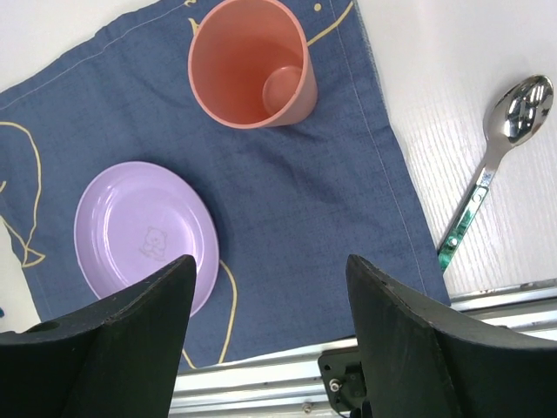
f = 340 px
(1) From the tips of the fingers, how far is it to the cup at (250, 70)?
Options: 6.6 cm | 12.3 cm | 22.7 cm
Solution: 22.7 cm
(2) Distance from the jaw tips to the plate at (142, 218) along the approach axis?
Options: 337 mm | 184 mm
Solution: 184 mm
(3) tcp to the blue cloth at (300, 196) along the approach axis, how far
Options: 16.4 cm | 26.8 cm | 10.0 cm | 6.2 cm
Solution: 16.4 cm
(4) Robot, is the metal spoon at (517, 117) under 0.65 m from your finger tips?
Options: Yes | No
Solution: Yes
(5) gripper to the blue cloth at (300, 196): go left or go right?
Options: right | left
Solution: right
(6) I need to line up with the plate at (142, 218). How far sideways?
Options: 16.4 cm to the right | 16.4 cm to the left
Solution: 16.4 cm to the left
